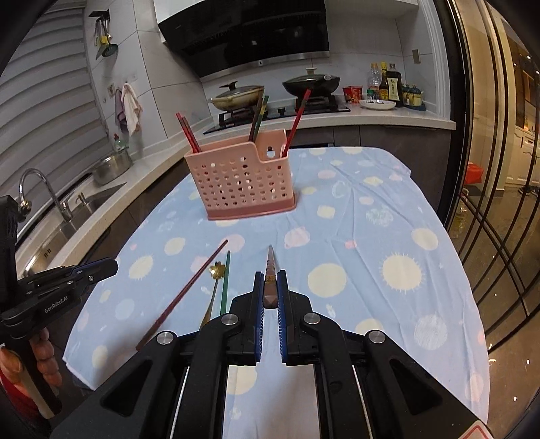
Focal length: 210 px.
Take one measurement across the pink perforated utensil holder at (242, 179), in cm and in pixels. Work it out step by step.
Actual size ≈ 15.9 cm
Edges: (234, 137), (246, 217)
Apparent size = √((246 - 234)² + (217 - 137)²) = 81 px
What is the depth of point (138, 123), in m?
0.863
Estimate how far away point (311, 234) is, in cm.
33.3
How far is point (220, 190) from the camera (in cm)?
37.8
